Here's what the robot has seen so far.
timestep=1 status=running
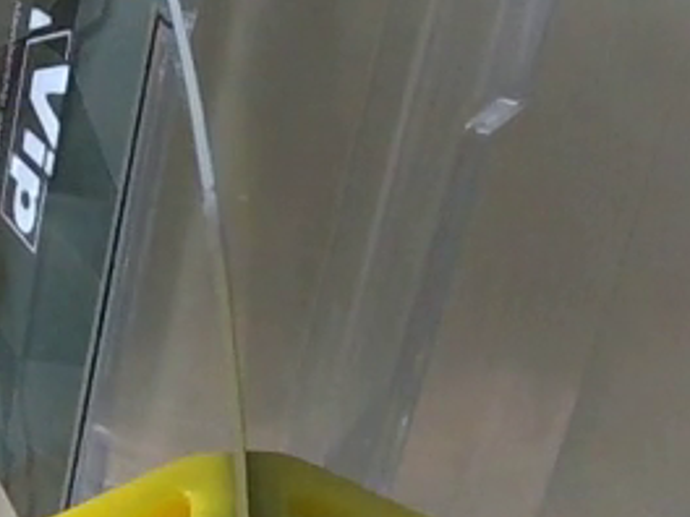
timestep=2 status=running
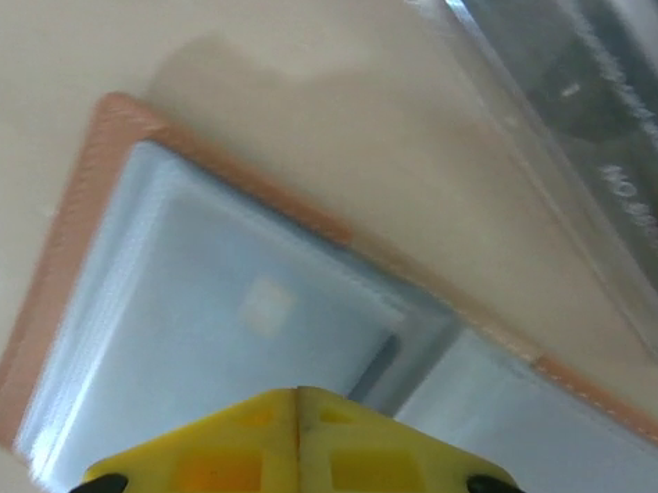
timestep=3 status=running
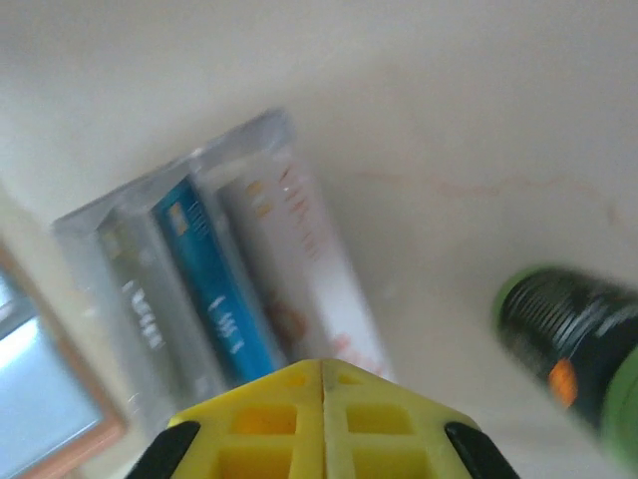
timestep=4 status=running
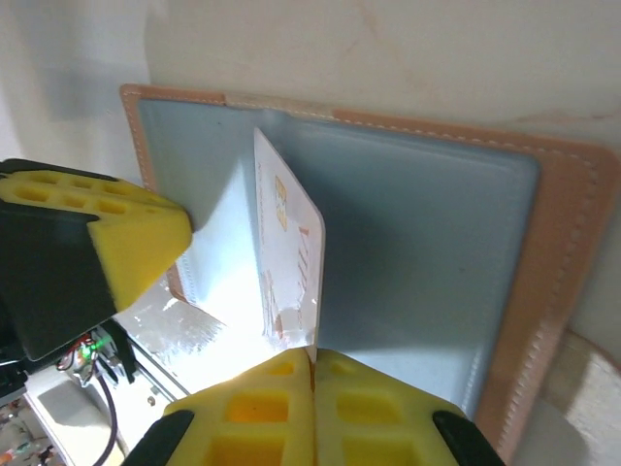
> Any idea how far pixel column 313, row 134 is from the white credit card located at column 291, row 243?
3.0 cm.
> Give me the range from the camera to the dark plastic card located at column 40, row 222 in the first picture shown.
14.7 cm.
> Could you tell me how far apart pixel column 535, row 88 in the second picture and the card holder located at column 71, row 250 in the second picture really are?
10.3 cm.
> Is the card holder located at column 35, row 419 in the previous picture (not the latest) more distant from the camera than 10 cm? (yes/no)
Yes.
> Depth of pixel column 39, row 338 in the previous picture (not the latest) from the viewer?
19.2 cm.
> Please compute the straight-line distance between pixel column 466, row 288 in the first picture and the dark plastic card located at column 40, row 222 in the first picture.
6.3 cm.
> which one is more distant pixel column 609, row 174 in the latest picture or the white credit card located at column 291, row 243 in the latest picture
The white credit card located at column 291, row 243 in the latest picture.
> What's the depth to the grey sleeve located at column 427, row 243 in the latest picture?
9.3 cm.
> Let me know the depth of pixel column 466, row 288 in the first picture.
15.2 cm.
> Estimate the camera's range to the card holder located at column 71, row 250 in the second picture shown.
12.2 cm.
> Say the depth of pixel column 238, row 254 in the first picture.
15.4 cm.
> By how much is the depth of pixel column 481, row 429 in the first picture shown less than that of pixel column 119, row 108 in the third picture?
2.4 cm.
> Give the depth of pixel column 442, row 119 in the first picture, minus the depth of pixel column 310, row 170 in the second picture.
3.5 cm.
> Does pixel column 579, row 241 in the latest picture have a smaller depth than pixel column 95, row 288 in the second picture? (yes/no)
Yes.
